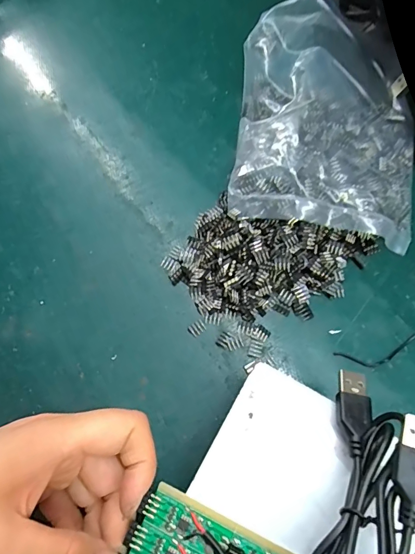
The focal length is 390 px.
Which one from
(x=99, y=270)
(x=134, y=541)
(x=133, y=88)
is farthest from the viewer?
(x=133, y=88)

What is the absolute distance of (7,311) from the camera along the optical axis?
23.5 centimetres

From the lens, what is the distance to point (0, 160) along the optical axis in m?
0.276

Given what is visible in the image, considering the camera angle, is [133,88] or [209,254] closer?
[209,254]

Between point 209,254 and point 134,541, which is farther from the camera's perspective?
point 209,254

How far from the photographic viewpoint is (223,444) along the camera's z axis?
18.4 cm

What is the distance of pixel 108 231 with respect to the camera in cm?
26.2

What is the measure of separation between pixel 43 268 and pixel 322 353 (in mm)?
183

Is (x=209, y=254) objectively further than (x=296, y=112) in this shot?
No

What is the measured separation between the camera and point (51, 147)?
0.281 meters

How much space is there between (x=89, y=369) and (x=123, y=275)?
63 millimetres

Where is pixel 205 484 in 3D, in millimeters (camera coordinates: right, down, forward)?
(-2, 96, 177)

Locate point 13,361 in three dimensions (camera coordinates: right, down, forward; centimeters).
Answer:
(-11.9, 5.1, 22.4)

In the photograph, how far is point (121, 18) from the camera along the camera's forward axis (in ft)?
1.116

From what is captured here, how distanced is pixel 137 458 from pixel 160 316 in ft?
0.305

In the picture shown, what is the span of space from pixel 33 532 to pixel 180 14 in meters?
0.383

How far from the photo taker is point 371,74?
0.292 m

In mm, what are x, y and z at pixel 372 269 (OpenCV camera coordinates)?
(103, -4, 256)

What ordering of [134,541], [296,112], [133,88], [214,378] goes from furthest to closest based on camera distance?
[133,88]
[296,112]
[214,378]
[134,541]

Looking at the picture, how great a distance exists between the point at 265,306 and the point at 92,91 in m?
0.219

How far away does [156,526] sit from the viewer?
16.7cm

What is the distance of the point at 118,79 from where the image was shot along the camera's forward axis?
1.014 ft

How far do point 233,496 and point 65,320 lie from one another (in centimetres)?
13.8
